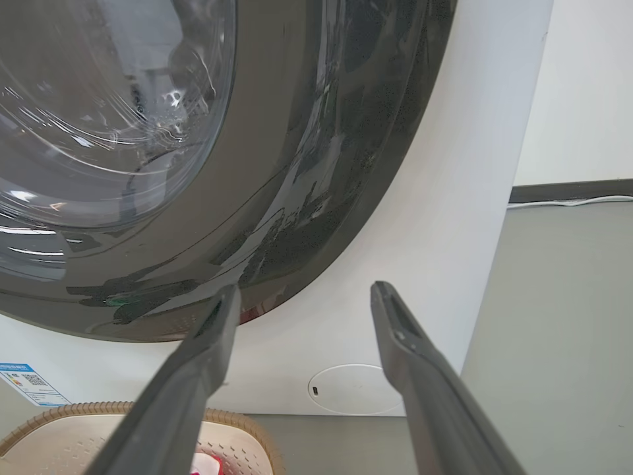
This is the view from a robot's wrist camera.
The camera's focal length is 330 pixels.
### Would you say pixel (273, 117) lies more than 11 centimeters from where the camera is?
yes

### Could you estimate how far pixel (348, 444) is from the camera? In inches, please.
15.7 inches, roughly.

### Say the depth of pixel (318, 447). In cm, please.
The camera is 39.8 centimeters from pixel (318, 447).

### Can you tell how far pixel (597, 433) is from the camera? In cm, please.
38.8 centimeters from the camera.

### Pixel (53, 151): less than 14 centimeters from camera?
no

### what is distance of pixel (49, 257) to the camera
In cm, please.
That's 23.8 centimeters.

